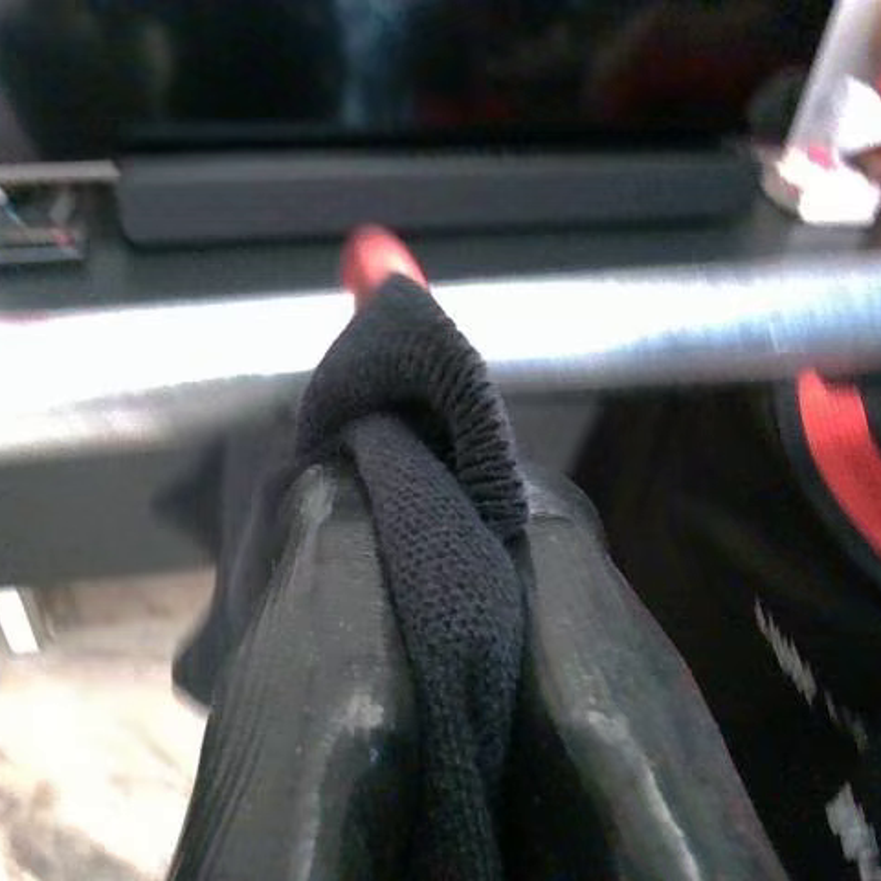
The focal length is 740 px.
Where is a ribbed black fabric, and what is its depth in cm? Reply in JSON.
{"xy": [399, 395], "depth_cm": 7.7}
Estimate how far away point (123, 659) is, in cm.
101.7
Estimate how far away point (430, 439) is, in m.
0.074
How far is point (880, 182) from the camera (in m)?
1.048
